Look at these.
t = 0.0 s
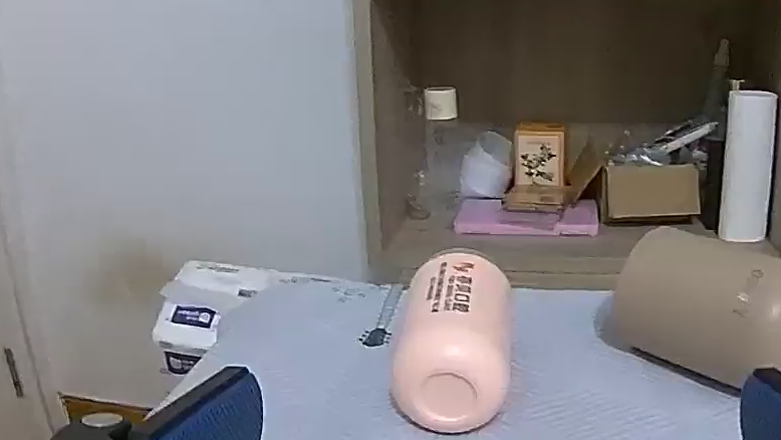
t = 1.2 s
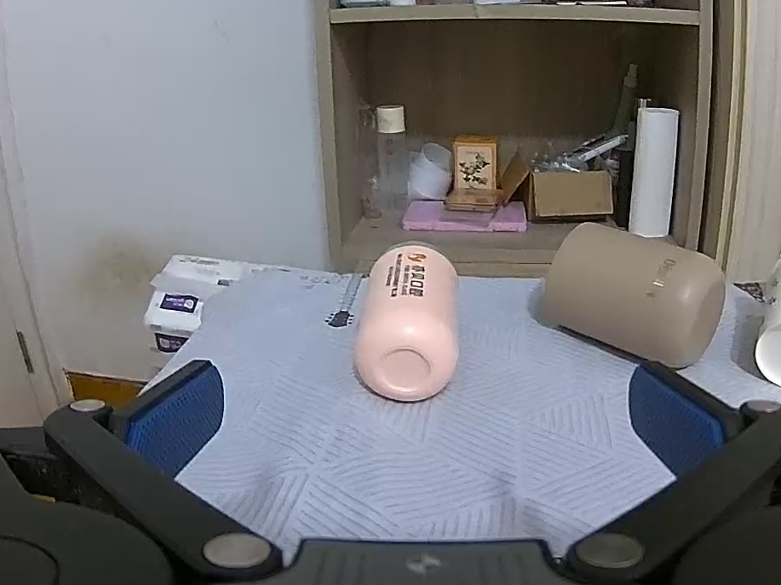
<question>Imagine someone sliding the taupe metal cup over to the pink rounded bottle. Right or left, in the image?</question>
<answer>left</answer>
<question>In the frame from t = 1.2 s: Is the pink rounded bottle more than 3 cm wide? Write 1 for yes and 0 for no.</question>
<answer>1</answer>
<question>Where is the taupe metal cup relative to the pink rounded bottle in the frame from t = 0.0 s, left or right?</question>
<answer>right</answer>
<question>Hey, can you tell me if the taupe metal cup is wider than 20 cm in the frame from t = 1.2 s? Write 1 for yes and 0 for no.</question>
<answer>0</answer>
